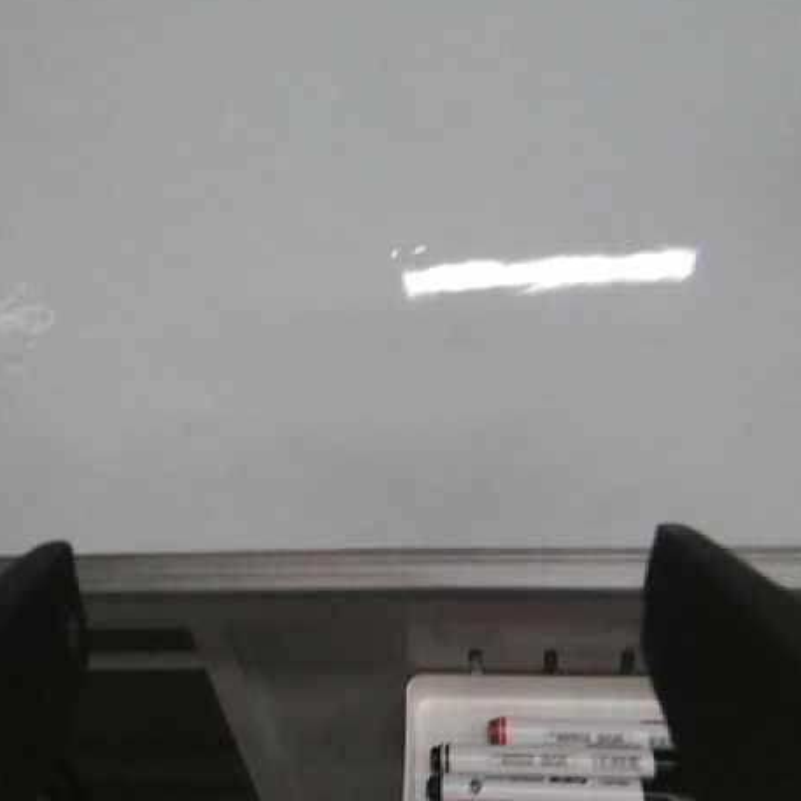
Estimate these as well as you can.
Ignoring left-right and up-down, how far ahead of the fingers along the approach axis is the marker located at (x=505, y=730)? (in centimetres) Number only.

25.8

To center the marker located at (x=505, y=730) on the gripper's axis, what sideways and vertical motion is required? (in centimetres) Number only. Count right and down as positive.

7.6, 27.0

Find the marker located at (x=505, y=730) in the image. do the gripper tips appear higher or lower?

higher

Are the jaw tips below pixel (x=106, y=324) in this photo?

yes

